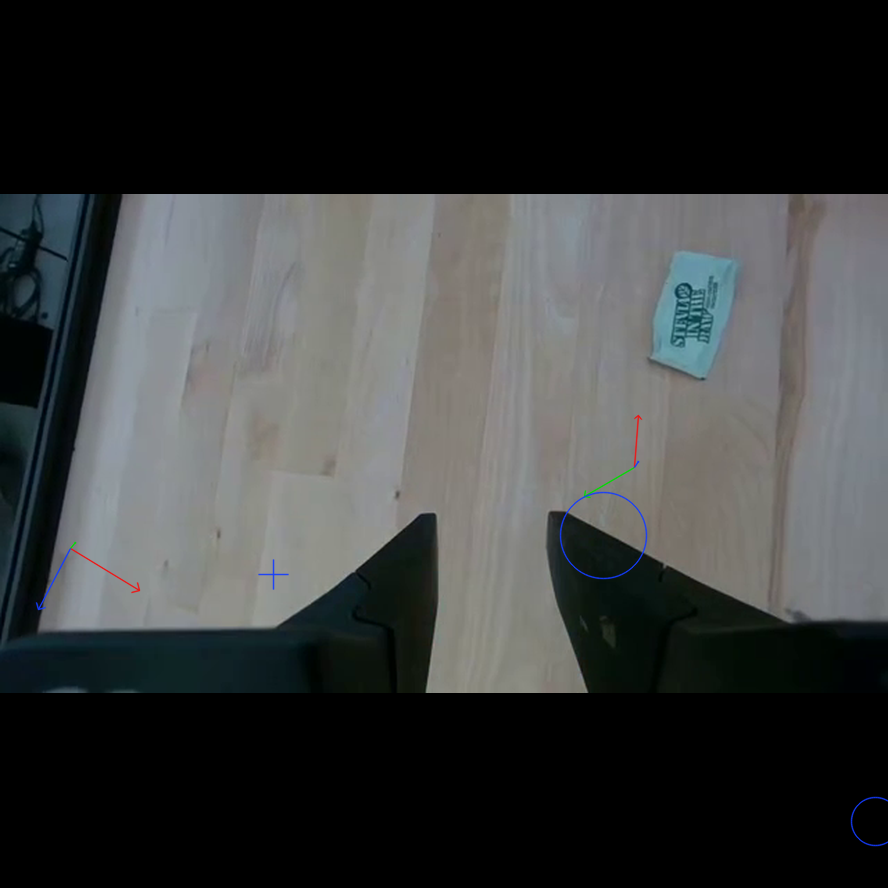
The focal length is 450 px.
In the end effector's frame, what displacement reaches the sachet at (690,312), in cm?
right 11.0, then up 4.3, then forward 13.6

